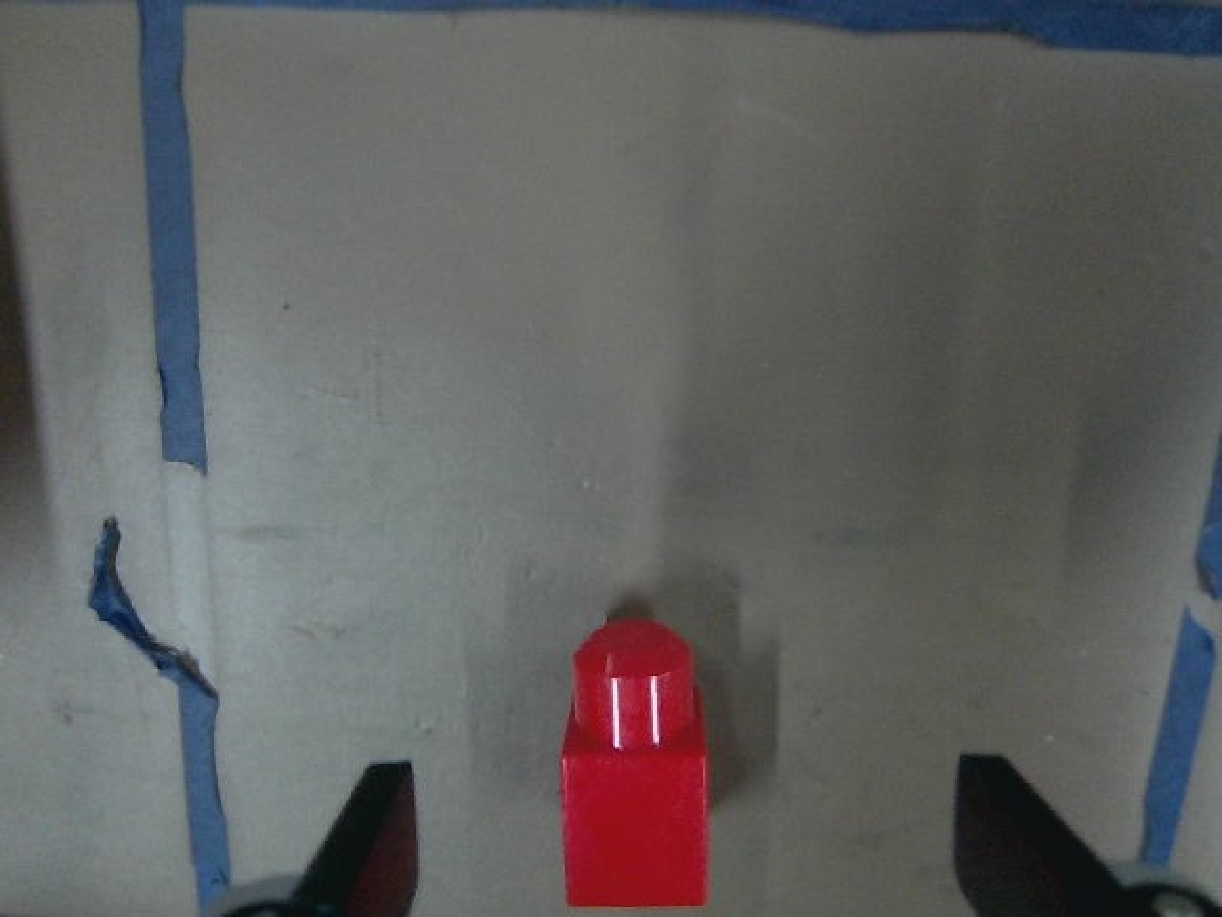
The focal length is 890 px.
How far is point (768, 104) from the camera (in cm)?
18.3
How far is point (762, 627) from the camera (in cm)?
21.0
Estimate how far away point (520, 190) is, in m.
0.189
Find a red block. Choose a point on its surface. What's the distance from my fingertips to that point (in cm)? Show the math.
Where the fingertips would meet: pixel (680, 778), depth: about 16.0 cm
Red block: pixel (634, 765), depth: about 18.6 cm
Ahead = object depth - fingertip depth = 18.6 - 16.0 = 2.6 cm
Right of the fingertips: about -0.8 cm
Down from the fingertips: about 0.6 cm
Total distance = sqrt(ahead^2 + right^2 + down^2) = sqrt(2.6^2 + (-0.8)^2 + 0.6^2) = 2.8 cm
